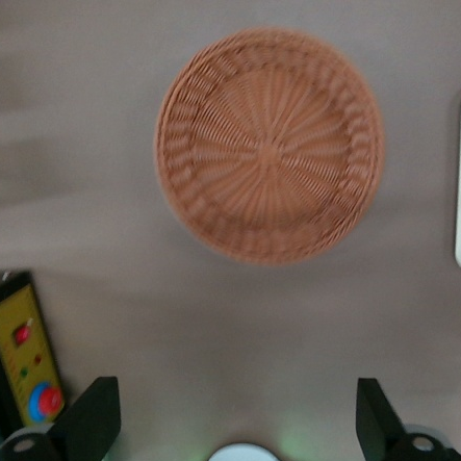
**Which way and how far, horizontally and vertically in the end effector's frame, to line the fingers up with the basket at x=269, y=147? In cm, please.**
1.1 cm right; 13.3 cm up

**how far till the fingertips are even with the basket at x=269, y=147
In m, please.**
Approximately 0.418 m

